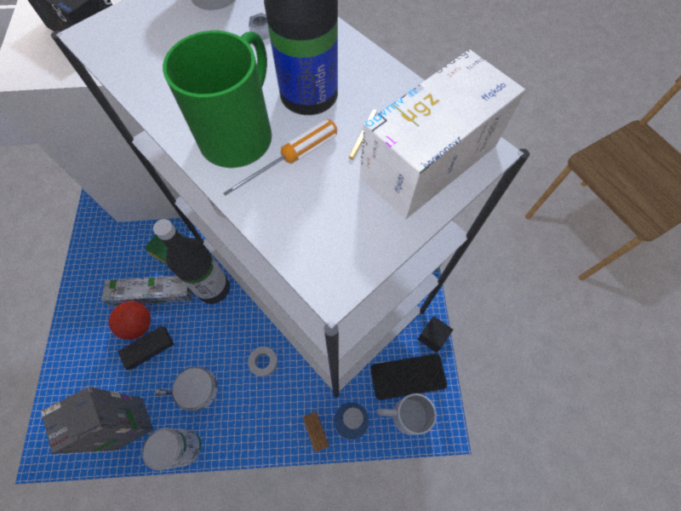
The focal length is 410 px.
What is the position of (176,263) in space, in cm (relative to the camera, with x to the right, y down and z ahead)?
(-29.7, 1.5, 75.2)

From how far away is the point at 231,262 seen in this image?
77.3 cm

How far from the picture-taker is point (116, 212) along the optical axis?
0.98m

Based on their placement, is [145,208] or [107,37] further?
[145,208]

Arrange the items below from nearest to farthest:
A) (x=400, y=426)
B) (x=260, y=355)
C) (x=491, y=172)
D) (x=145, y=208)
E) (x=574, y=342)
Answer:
1. (x=491, y=172)
2. (x=400, y=426)
3. (x=260, y=355)
4. (x=145, y=208)
5. (x=574, y=342)

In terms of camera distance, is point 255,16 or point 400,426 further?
point 400,426

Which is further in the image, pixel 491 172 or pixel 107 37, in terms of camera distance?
pixel 107 37

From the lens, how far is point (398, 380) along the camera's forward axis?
86.6 centimetres

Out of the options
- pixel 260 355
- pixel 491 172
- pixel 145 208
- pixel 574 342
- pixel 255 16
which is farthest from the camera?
pixel 574 342

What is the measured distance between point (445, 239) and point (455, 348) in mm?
1354

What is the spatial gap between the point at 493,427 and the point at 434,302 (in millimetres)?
1038

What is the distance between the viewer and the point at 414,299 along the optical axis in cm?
74.5

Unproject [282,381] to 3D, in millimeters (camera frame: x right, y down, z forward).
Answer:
(-123, 266, 872)

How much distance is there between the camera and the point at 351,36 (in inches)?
19.08

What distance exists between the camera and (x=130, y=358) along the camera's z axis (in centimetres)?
86.6

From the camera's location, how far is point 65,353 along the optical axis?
895 millimetres

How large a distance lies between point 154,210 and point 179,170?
16.14 inches

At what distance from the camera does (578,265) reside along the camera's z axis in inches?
77.94

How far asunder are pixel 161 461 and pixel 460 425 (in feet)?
1.85

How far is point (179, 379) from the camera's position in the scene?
840 millimetres

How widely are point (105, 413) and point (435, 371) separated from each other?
61.7cm

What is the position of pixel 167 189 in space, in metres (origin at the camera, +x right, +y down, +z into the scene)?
(-0.327, -0.125, 0.784)

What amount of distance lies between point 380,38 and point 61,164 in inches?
89.84
